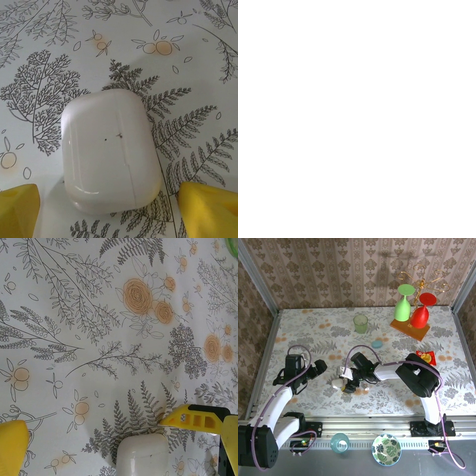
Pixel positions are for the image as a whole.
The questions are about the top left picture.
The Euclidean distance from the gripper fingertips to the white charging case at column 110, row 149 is 0.02 m.
